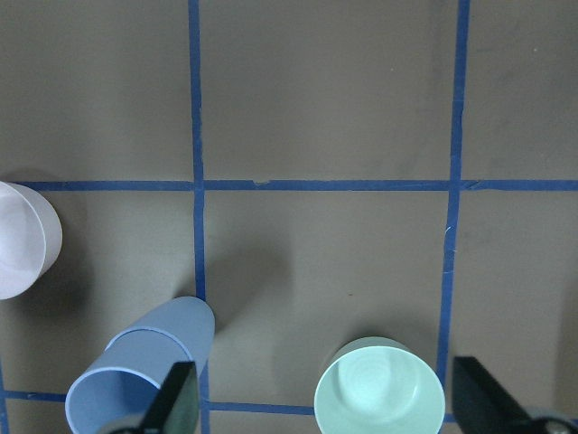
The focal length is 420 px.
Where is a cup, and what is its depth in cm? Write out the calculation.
Location: (376, 388)
Edges: (318, 385), (441, 385)
Apparent size = 441 - 318 = 123 px
Actual size ≈ 11.4 cm
Distance = focal length × actual size / apparent size = 420 × 11.4 / 123 = 38.9 cm
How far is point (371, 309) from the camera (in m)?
0.42
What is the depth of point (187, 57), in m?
0.39
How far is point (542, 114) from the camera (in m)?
0.37
